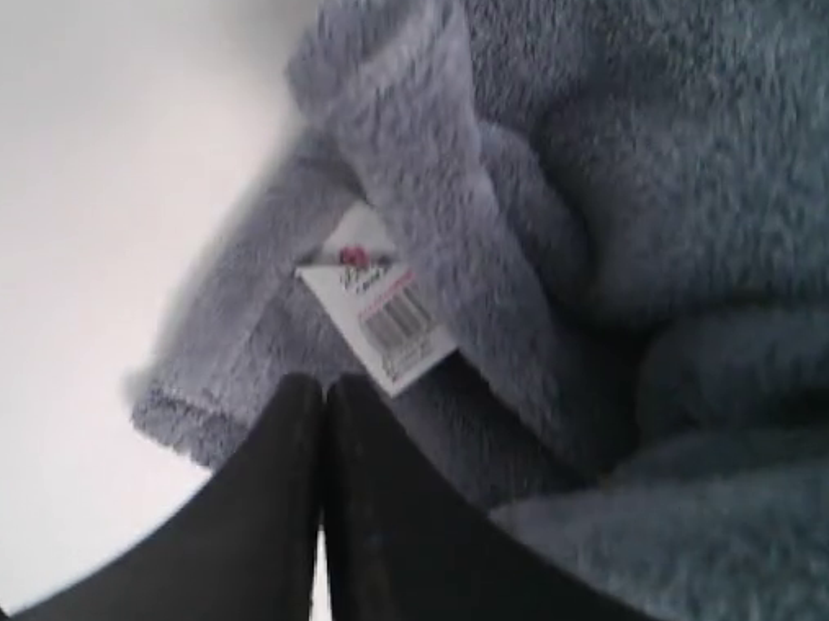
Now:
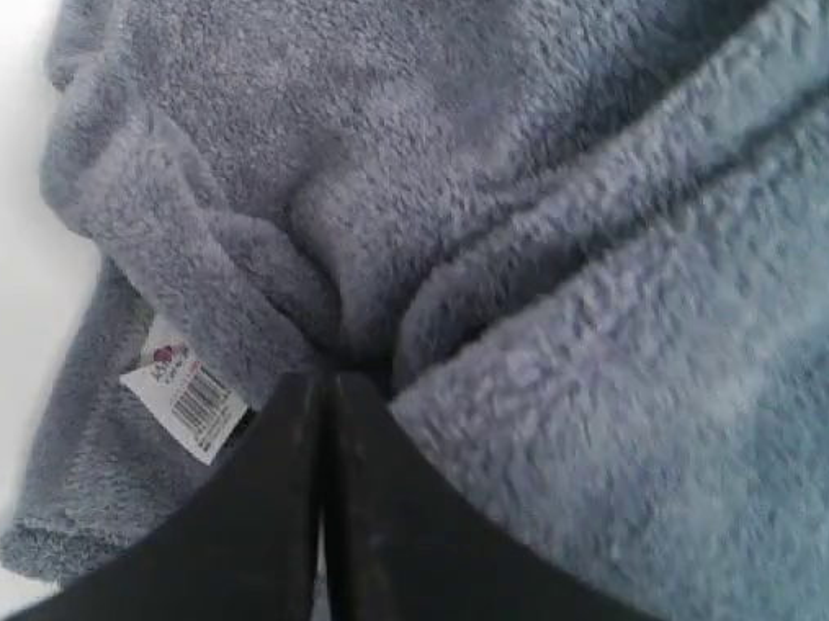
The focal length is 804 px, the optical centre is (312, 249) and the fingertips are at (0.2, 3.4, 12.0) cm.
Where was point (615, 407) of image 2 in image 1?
out of view
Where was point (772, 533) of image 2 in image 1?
out of view
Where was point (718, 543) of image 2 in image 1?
out of view
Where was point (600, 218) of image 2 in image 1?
out of view
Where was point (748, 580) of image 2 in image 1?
out of view
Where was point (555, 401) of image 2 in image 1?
out of view
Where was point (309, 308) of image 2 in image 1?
[555, 257]
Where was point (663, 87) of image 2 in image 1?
out of view
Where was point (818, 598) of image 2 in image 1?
out of view
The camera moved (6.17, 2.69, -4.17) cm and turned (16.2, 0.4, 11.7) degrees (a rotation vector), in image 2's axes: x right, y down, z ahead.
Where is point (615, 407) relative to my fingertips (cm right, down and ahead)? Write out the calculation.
Same point in image 1: out of view, so can't triangulate
Depth ~ 12.4 cm
Right of the camera = (x - centre x) * depth / focal length = (615 - 312) * 12.4 / 804 = 4.7 cm
Down from the camera = (y - centre y) * depth / focal length = (407 - 249) * 12.4 / 804 = 2.4 cm
From the fingertips = (right, down, depth) - fingertips = (4.7, 2.4, 12.4) - (0.2, 3.4, 12.0) = (4.5, -1.0, 0.4) cm
Would the fingertips close on that exact spot? maybe
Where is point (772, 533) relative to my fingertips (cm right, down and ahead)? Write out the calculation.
Same point in image 1: out of view, so can't triangulate
Depth ~ 13.7 cm
Right of the camera = (x - centre x) * depth / focal length = (772 - 312) * 13.7 / 804 = 7.8 cm
Down from the camera = (y - centre y) * depth / focal length = (533 - 249) * 13.7 / 804 = 4.8 cm
From the fingertips = (right, down, depth) - fingertips = (7.8, 4.8, 13.7) - (0.2, 3.4, 12.0) = (7.6, 1.4, 1.7) cm
Would the fingertips close on that exact spot? no
